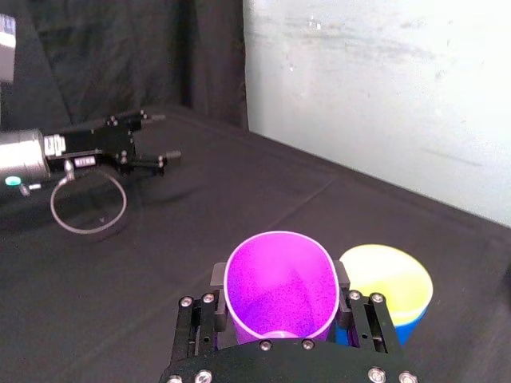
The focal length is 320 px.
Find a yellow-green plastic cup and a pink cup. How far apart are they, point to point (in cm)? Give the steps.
Yellow-green plastic cup: pixel (387, 278), depth ≈ 22.6 cm
Pink cup: pixel (279, 278), depth ≈ 18.9 cm
Offset across the image ≈ 8.1 cm
Depth offset = 22.6 − 18.9 = 3.7 cm
Distance = √(offset across the image² + depth offset²) = √(8.1² + 3.7²) = 8.9 cm
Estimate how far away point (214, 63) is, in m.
0.88
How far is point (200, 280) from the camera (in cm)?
34.1
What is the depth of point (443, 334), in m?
0.28
